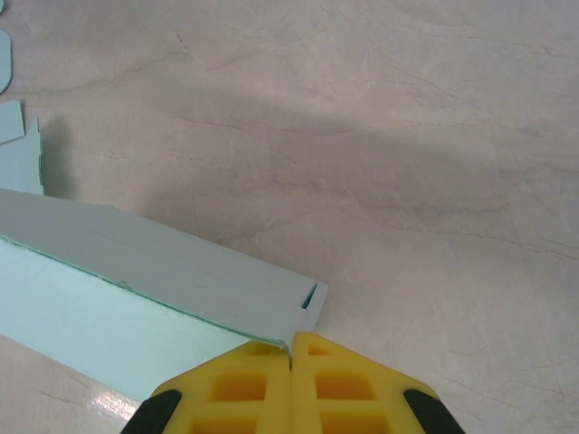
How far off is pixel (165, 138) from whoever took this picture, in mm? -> 280 mm
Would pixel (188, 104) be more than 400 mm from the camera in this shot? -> nope
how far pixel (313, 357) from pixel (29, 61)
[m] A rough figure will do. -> 0.39 m
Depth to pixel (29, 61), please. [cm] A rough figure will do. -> 33 cm
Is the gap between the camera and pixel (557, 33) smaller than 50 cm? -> yep
